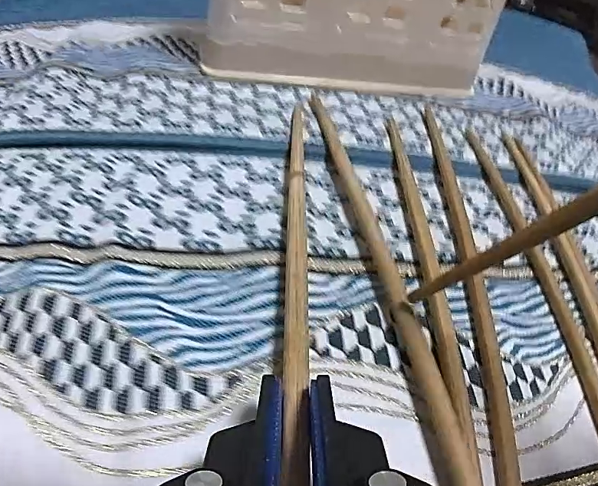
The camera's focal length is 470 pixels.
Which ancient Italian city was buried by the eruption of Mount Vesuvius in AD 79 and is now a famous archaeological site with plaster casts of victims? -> Pompeii was the city buried by the eruption.
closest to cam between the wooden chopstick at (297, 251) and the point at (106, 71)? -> the wooden chopstick at (297, 251)
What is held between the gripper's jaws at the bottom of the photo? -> The gripper is holding a wooden chopstick.
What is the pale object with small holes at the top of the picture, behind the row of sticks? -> A plastic basket or container
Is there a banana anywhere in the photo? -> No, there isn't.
